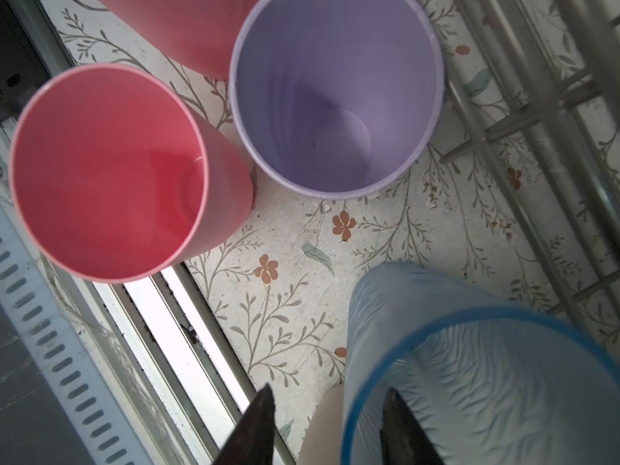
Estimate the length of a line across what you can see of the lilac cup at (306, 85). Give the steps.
Actual size ≈ 7.8 cm
Opposite edges: (231, 85), (443, 85)
Size in pixels = 443 − 231 = 212 px
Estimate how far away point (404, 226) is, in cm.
21.7
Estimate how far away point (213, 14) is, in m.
0.141
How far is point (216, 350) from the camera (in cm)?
22.4
